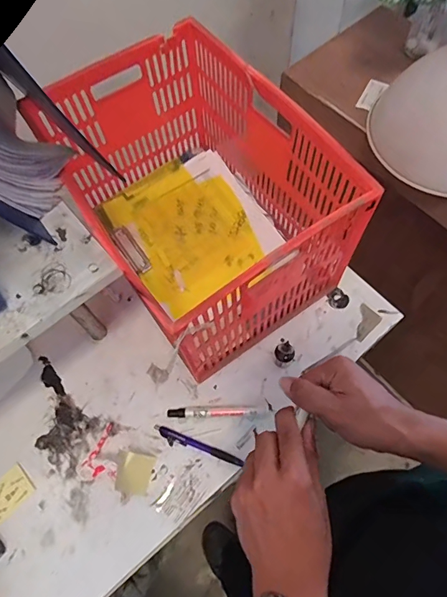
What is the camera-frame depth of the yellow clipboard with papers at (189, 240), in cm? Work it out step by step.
Opposite edges: (143, 178), (223, 287)
True size across the line of sight ~ 23.0 cm
Apparent size = sqrt((223 - 143)**2 + (287 - 178)**2) = 135 px
Focal length ~ 410 px
Depth = focal length * true size / apparent size = 410 * 23.0 / 135 = 69.9 cm
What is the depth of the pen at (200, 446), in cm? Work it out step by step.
Opposite edges: (155, 428), (243, 465)
True size across the line of sight ~ 13.4 cm
Apparent size = sqrt((243 - 155)**2 + (465 - 428)**2) = 95 px
Depth = focal length * true size / apparent size = 410 * 13.4 / 95 = 57.8 cm
